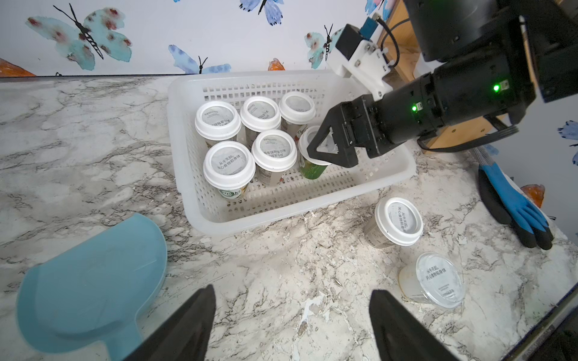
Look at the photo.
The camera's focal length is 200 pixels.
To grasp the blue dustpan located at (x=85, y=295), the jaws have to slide left.
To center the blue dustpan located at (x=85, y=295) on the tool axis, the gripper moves 25 centimeters left and 14 centimeters down.
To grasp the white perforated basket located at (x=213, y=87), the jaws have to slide left.
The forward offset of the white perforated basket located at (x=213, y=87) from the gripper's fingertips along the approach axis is 31 centimeters.
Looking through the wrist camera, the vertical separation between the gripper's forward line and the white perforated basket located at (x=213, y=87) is 7 centimeters up.
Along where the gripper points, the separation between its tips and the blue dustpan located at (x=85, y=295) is 10 centimeters.
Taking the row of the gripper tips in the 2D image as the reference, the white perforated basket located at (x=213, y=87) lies above it.
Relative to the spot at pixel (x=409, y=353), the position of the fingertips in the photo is higher.
